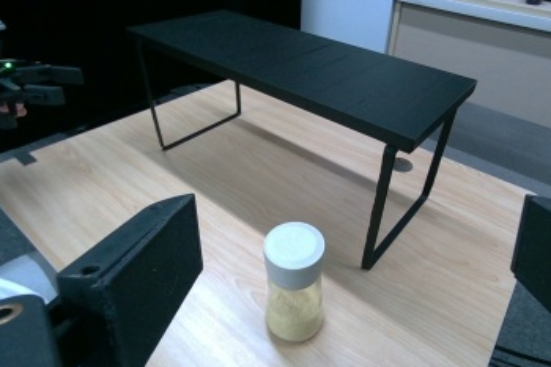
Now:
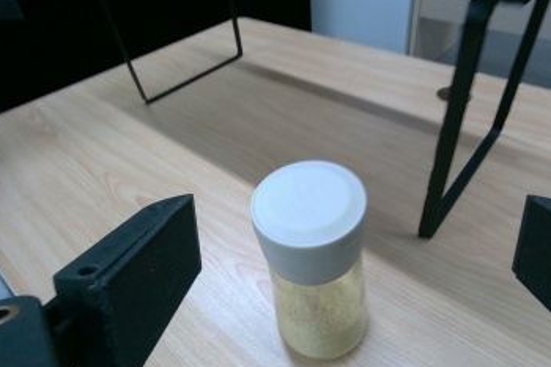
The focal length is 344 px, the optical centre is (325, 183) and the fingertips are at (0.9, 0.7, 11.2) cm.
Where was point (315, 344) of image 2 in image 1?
[289, 329]
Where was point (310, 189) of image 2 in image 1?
[295, 238]
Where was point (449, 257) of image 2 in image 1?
[379, 283]
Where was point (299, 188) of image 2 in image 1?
[289, 237]
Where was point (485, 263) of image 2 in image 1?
[402, 288]
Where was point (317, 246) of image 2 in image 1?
[296, 269]
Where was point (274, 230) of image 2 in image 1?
[275, 257]
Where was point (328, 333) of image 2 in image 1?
[297, 322]
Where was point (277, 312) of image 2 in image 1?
[266, 310]
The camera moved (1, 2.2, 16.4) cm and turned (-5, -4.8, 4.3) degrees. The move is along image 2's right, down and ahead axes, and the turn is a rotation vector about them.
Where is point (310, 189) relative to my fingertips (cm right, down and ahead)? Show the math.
Same point in image 1: (295, 238)
Lens distortion: small, but the parallax is too slight for a reliable depth
Depth ≈ 20.5 cm
Right of the camera = (x − centre x) × depth ÷ focal length = (310 − 325) × 20.5 ÷ 344 = -0.9 cm
Down from the camera = (y − centre y) × depth ÷ focal length = (189 − 183) × 20.5 ÷ 344 = 0.4 cm
Offset = (right, down, depth) − fingertips = (-0.9, 0.4, 20.5) − (0.9, 0.7, 11.2) = (-1.8, -0.3, 9.3) cm
Would the fingertips close on that exact spot? no
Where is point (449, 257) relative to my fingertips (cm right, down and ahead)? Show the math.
Same point in image 1: (379, 283)
Lens distortion: small
Corrected for the turn = (379, 283) rotated by (5, 4.8, -4.3) degrees = (414, 247)
Shift in x = 414 − 449 = -35 px
Pixels from centre = 414 − 325 = 89 px
Depth = (focal length × move right − pixels from centre × move ahead) ÷ shift = (344 × 1 − 89 × 16.4) ÷ (-35) = (344 − 1459.6) ÷ (-35) = -1115.6 ÷ (-35) = 31.9 cm
Right of the camera = (x − centre x) × depth ÷ focal length = (449 − 325) × 31.9 ÷ 344 = 11.5 cm
Down from the camera = (y − centre y) × depth ÷ focal length = (257 − 183) × 31.9 ÷ 344 = 6.9 cm
Offset = (right, down, depth) − fingertips = (11.5, 6.9, 31.9) − (0.9, 0.7, 11.2) = (10.6, 6.2, 20.7) cm
Would the fingertips close on that exact spot? no
